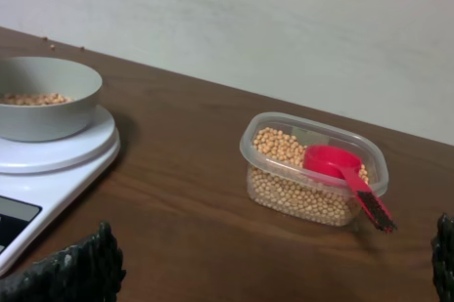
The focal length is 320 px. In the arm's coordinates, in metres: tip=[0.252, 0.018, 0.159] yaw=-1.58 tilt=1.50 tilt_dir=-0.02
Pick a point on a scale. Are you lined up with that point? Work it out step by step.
Scale: pixel (24, 178)
Going straight down, the gripper lands: below the image
Offset right in the image ≈ -0.204 m
Offset up in the image ≈ 0.168 m
Image right, in the arm's axes = (cos(yaw), sin(yaw)) = (cos(-1.58), sin(-1.58)) = (-0.009, -1.000)
Image up, in the arm's axes = (-sin(yaw), cos(yaw)) = (1.000, -0.009)
Move = offset right × image right + offset up × image up = -0.204 × (-0.009, -1.000) + 0.168 × (1.000, -0.009) = (0.170, 0.202) m
Goal = tip + move = (0.252, 0.018) + (0.170, 0.202) = (0.422, 0.220) m
Length of the move = √(0.170² + 0.202²) = 0.264 m
Lined up (within 0.02 m)? 0.264 ≥ 0.02, so no
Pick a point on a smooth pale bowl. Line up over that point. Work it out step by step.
Smooth pale bowl: pixel (21, 74)
Going straight down, the gripper lands: below the image
Offset right in the image ≈ -0.267 m
Offset up in the image ≈ 0.271 m
Image right, in the arm's axes = (cos(yaw), sin(yaw)) = (cos(-1.58), sin(-1.58)) = (-0.009, -1.000)
Image up, in the arm's axes = (-sin(yaw), cos(yaw)) = (1.000, -0.009)
Move = offset right × image right + offset up × image up = -0.267 × (-0.009, -1.000) + 0.271 × (1.000, -0.009) = (0.273, 0.265) m
Goal = tip + move = (0.252, 0.018) + (0.273, 0.265) = (0.525, 0.283) m
Length of the move = √(0.273² + 0.265²) = 0.380 m
Lined up already (within 0.02 m)? 0.380 ≥ 0.02, so no
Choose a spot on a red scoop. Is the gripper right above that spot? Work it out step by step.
Red scoop: pixel (329, 159)
Going straight down, the gripper lands: below the image
Offset right in the image ≈ 0.084 m
Offset up in the image ≈ 0.237 m
Image right, in the arm's axes = (cos(yaw), sin(yaw)) = (cos(-1.58), sin(-1.58)) = (-0.009, -1.000)
Image up, in the arm's axes = (-sin(yaw), cos(yaw)) = (1.000, -0.009)
Move = offset right × image right + offset up × image up = 0.084 × (-0.009, -1.000) + 0.237 × (1.000, -0.009) = (0.236, -0.086) m
Goal = tip + move = (0.252, 0.018) + (0.236, -0.086) = (0.488, -0.068) m
Length of the move = √(0.236² + (-0.086)²) = 0.251 m
Lined up (within 0.02 m)? 0.251 ≥ 0.02, so no
